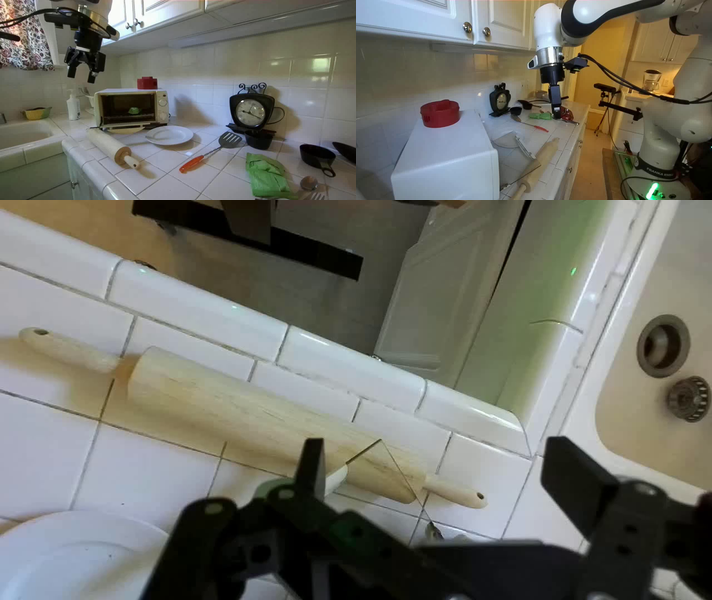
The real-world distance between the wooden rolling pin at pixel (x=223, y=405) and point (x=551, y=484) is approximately 10.5 inches.
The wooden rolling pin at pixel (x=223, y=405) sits 13.5 inches from the camera.
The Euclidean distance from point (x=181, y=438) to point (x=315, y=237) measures 43.1 inches.
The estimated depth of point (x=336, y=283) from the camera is 53.8 inches.
